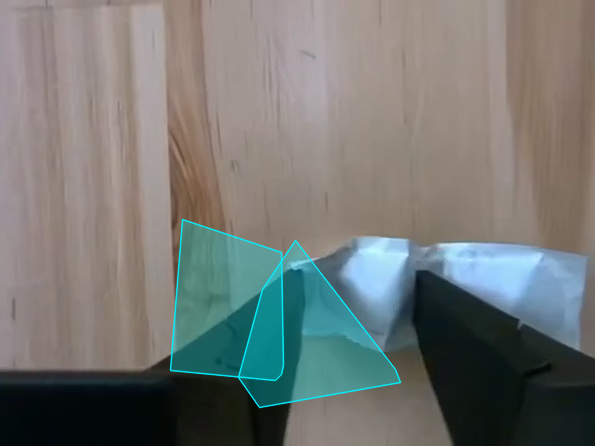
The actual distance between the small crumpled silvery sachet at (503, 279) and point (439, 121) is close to 4.6 centimetres.
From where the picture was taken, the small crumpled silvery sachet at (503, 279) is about 9.3 centimetres away.
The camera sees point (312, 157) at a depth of 11.4 centimetres.
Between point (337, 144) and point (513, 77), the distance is 5.1 centimetres.
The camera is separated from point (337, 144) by 11.3 centimetres.
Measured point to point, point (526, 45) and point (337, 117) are 5.4 centimetres apart.
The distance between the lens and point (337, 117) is 11.3 centimetres.
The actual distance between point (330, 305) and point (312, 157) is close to 4.2 centimetres.
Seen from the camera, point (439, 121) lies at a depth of 10.9 centimetres.
